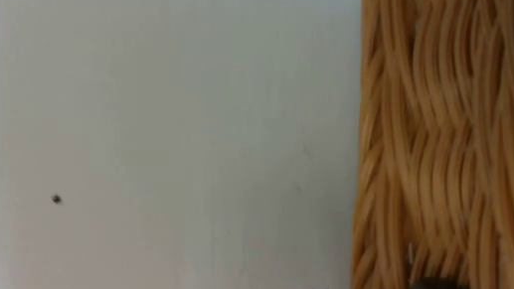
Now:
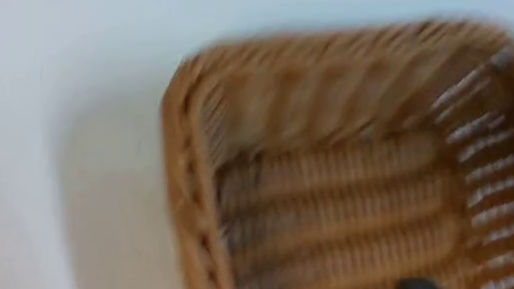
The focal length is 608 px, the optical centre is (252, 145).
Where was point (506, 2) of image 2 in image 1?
out of view
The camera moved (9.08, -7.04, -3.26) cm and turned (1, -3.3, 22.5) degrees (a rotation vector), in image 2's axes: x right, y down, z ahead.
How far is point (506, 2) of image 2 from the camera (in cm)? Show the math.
In image 1: out of view, so can't triangulate
Depth ≈ 43.4 cm
